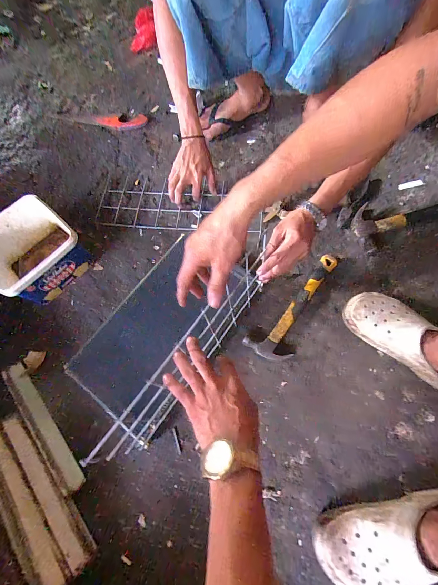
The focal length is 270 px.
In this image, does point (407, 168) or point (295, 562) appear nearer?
point (295, 562)

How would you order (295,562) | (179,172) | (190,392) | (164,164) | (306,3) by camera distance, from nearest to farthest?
(190,392), (306,3), (295,562), (179,172), (164,164)

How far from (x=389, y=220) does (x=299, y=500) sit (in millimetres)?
610

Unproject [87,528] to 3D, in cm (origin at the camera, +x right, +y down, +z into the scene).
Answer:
(-22.4, 40.3, 45.2)

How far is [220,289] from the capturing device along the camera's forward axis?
14.01 inches

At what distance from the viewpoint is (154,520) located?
46.6cm

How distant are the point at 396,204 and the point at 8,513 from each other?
3.334ft

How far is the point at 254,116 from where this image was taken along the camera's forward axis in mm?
776

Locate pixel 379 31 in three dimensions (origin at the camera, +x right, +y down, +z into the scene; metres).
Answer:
(0.220, -0.358, 0.364)

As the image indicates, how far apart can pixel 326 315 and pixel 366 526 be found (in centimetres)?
35.1

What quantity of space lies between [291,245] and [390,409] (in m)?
0.363

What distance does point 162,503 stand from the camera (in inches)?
18.90

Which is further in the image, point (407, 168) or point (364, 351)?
point (407, 168)

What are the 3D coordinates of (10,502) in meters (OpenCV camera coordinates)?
(-0.354, 0.357, 0.451)

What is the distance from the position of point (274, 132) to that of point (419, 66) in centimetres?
60.2

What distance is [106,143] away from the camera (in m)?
0.763

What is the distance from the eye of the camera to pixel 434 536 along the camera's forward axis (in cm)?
36.0

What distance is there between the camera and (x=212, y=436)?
31.9 cm

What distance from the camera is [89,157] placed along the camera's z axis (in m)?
0.746

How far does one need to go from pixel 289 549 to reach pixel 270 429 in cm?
18.8

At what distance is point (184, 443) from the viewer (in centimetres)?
51.0

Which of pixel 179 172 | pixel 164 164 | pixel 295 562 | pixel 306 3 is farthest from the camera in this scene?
pixel 164 164

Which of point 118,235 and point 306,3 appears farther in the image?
point 118,235
